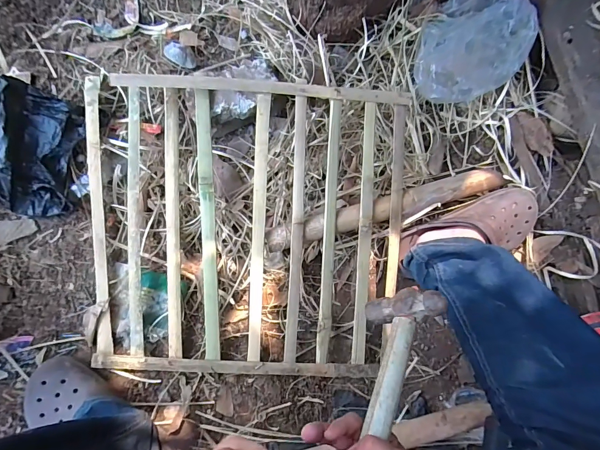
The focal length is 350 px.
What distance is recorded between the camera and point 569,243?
65.1 centimetres

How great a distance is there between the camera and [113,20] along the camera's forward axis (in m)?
0.69

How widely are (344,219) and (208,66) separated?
0.41 metres

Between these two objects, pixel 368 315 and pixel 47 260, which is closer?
pixel 368 315

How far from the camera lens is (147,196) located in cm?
64.5

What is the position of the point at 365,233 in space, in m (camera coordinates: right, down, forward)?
(0.113, 0.014, 0.613)

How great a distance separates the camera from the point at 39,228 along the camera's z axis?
618mm

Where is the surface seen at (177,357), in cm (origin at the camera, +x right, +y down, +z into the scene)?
(-20.7, 22.5, 59.6)

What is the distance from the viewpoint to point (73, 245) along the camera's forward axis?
0.62m

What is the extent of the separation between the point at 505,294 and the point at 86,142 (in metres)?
0.73

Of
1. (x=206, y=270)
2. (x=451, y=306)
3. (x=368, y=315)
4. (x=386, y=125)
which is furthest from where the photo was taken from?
(x=386, y=125)

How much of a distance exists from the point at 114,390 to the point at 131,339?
0.09 m

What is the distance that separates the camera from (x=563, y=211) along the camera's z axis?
25.99 inches

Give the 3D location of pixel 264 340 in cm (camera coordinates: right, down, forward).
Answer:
(-6.2, 20.4, 62.4)

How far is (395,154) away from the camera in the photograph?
0.63 m

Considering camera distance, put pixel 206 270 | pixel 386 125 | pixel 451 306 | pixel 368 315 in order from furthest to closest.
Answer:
pixel 386 125, pixel 206 270, pixel 451 306, pixel 368 315

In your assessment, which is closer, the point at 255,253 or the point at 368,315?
the point at 368,315

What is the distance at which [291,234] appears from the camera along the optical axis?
23.97 inches

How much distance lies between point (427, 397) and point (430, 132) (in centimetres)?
49.1

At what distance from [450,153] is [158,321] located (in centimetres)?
63.3

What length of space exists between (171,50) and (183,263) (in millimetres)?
404

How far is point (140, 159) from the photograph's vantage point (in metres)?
0.64

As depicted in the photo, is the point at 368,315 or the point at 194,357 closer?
the point at 368,315
